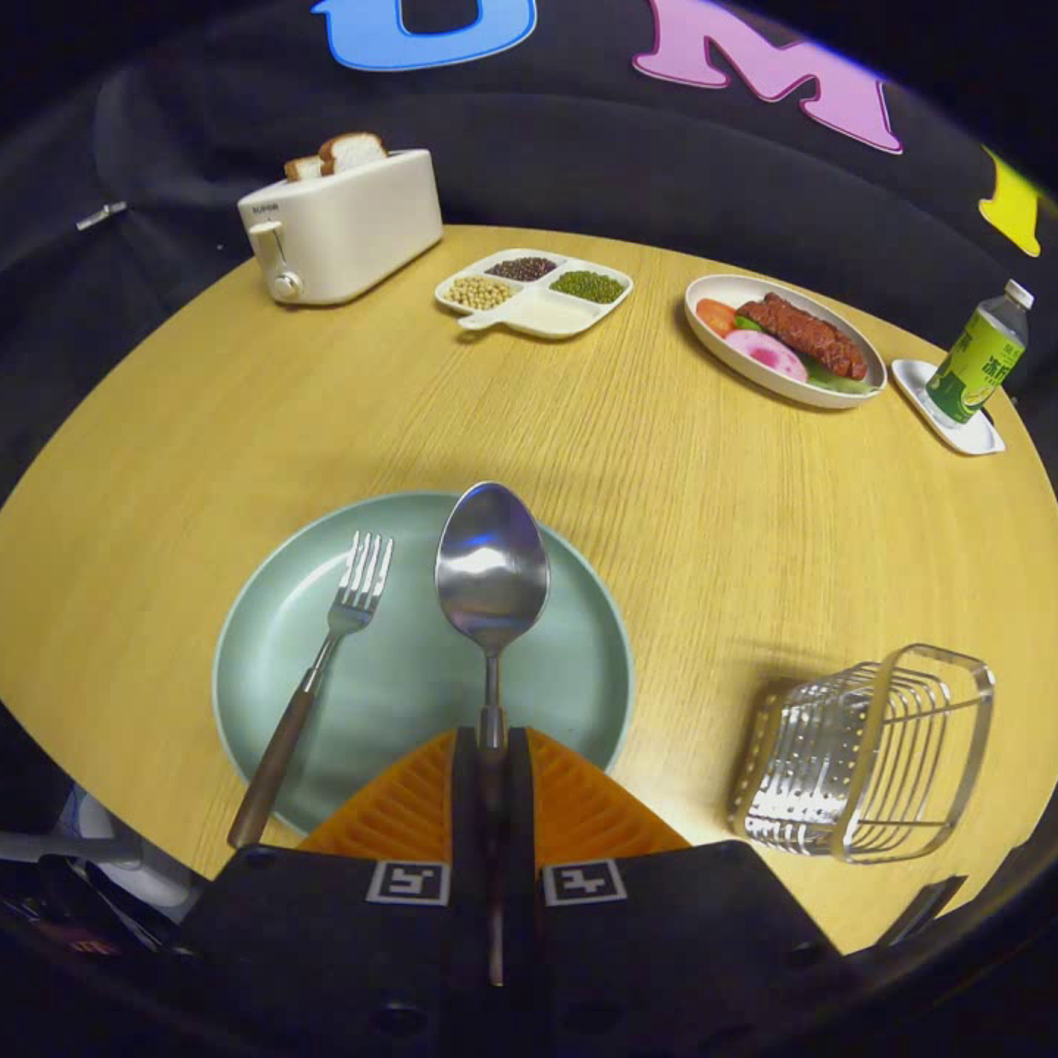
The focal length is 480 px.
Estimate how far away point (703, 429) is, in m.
0.312
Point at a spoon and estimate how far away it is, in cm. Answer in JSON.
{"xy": [492, 566], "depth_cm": 17.4}
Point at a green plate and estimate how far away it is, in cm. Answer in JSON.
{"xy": [560, 691], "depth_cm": 22.3}
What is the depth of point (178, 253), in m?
0.624
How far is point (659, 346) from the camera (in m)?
0.364
